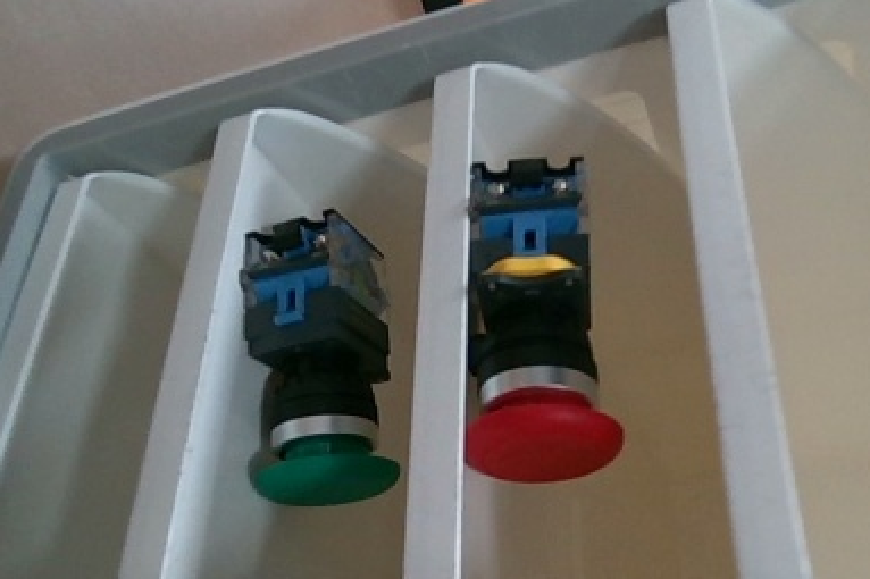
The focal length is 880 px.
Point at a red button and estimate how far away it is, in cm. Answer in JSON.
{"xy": [541, 328], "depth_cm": 20.1}
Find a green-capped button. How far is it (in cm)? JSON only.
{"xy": [316, 362], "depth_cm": 23.5}
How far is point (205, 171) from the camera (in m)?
0.27
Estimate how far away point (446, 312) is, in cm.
20.1
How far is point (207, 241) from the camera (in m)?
0.23
